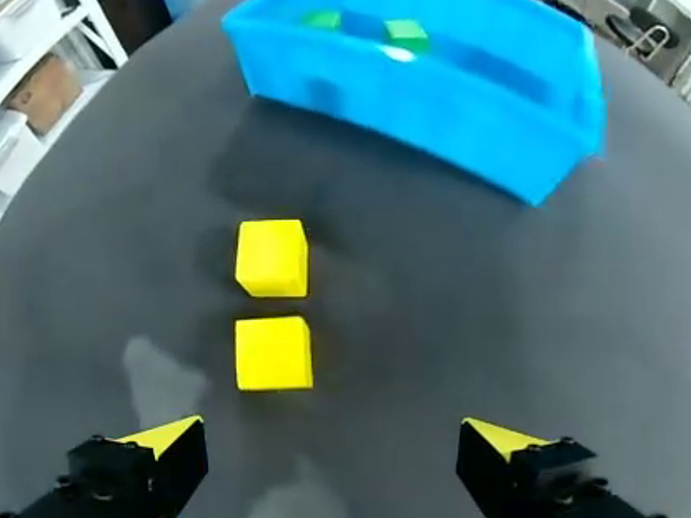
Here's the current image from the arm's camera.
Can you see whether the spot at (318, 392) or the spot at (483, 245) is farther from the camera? the spot at (483, 245)
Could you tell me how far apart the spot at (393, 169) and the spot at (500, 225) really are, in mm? 75 mm
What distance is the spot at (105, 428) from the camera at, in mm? 152 mm
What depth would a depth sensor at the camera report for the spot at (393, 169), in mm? 216 mm
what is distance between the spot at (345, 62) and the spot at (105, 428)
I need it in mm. 253 mm
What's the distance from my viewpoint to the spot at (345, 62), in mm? 177 mm
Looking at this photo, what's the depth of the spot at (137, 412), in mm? 158 mm
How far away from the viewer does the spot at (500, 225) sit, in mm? 203 mm
